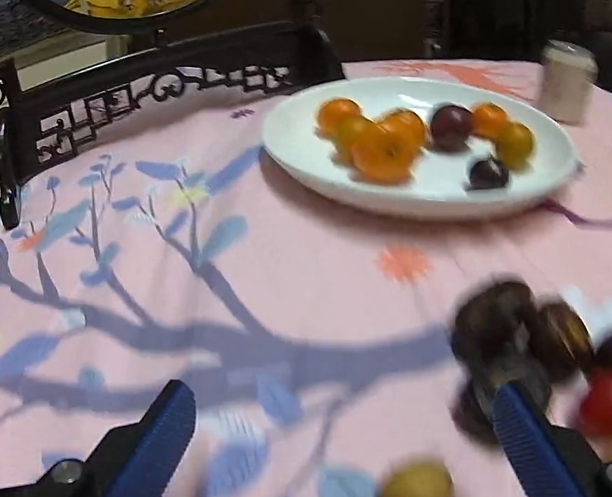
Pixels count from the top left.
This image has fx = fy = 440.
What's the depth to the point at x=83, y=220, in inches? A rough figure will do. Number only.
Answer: 12
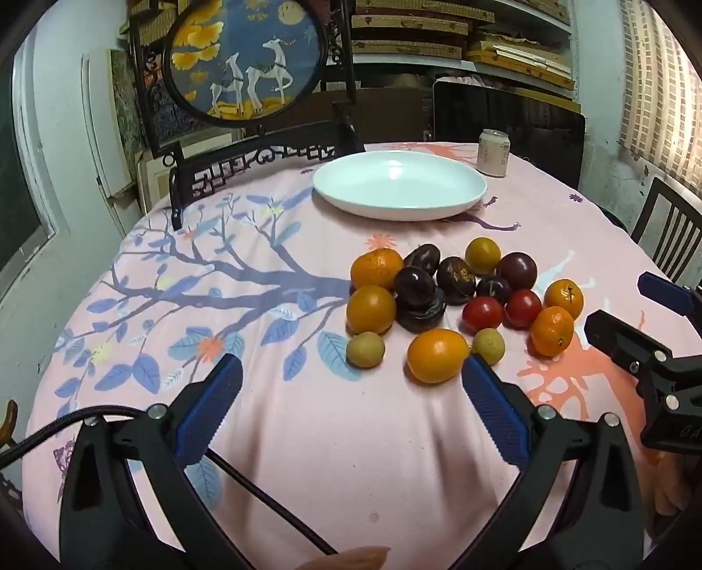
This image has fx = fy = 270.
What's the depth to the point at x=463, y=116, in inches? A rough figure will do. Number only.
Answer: 39
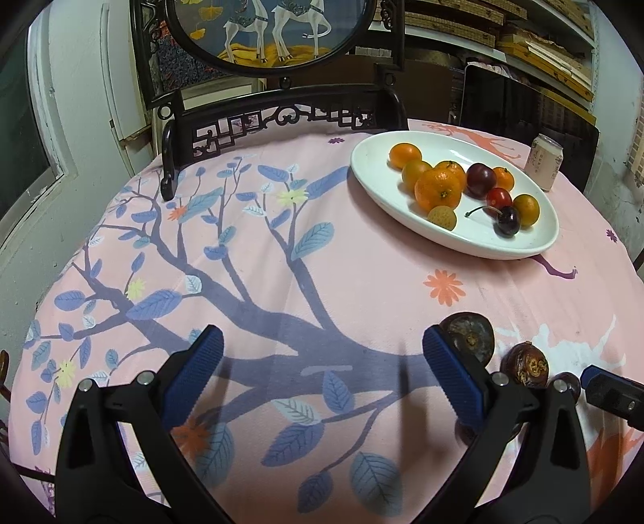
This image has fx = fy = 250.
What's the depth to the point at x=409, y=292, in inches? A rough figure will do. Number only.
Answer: 7
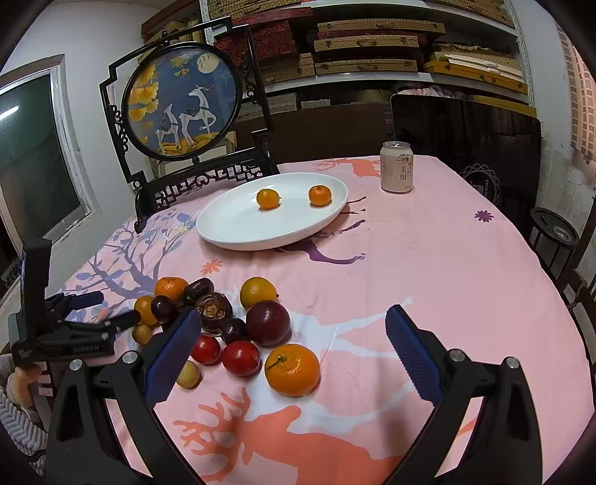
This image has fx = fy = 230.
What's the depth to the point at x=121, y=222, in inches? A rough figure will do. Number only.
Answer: 46
